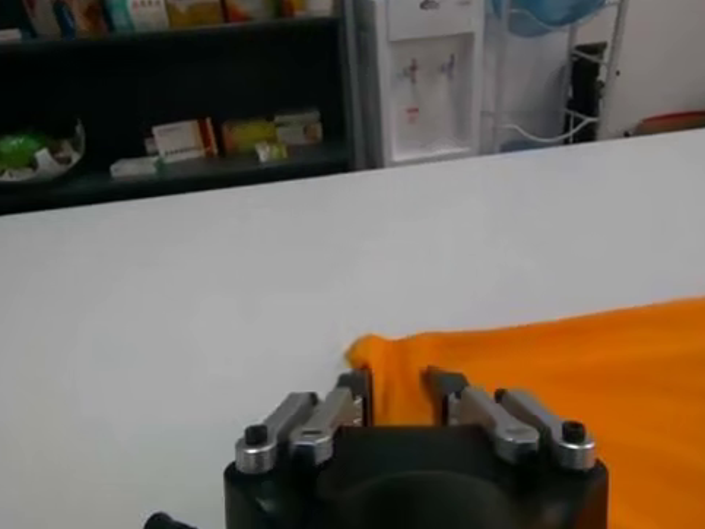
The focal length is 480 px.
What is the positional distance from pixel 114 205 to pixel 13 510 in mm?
298

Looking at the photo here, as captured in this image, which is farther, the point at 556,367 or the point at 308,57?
the point at 308,57

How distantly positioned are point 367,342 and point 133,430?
0.386ft

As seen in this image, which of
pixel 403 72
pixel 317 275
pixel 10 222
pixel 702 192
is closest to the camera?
pixel 317 275

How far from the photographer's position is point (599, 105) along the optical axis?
1.60 m

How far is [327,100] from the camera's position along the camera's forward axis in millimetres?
1612

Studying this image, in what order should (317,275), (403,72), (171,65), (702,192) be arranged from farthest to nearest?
(171,65) > (403,72) > (702,192) > (317,275)

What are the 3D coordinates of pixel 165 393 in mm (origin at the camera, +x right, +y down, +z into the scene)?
(-92, 64, 240)

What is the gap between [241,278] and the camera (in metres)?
0.32

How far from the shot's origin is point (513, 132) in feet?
5.84

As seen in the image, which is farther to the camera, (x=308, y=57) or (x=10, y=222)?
(x=308, y=57)

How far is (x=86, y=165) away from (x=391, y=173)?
1427 mm

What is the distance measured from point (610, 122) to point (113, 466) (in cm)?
210.4

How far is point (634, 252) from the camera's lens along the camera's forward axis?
302 millimetres

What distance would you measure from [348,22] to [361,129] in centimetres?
31.3

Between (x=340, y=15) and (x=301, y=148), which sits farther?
(x=301, y=148)

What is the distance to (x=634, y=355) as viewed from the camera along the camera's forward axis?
0.23 metres

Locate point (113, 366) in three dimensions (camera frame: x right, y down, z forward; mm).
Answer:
(-127, 54, 261)

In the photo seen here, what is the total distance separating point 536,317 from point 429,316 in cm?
5.8

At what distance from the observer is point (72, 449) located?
0.714 feet

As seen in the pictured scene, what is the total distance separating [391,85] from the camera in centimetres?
128.9

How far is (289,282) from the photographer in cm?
31.2

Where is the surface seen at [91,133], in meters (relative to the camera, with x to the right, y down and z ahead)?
(-0.835, -0.418, 1.573)
